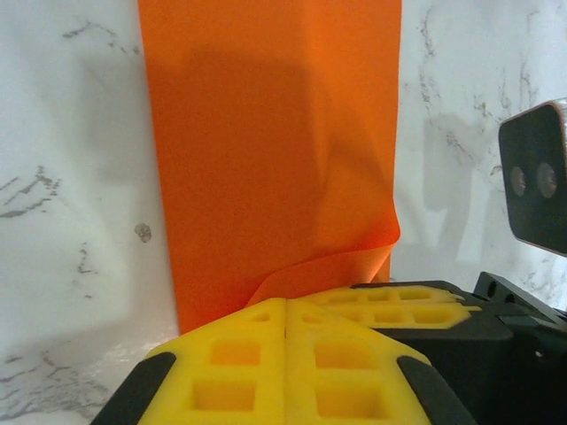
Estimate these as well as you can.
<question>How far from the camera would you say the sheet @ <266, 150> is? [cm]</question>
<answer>About 10.8 cm.</answer>
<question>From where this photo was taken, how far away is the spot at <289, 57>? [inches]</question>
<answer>Close to 4.2 in.</answer>
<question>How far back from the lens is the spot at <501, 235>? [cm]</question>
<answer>22.9 cm, roughly.</answer>
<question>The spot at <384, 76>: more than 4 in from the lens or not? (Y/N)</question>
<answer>Y</answer>
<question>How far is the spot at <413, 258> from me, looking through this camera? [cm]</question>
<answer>The depth is 16.9 cm.</answer>
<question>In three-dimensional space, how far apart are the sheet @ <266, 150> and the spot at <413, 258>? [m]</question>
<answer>It comes to 0.101 m.</answer>
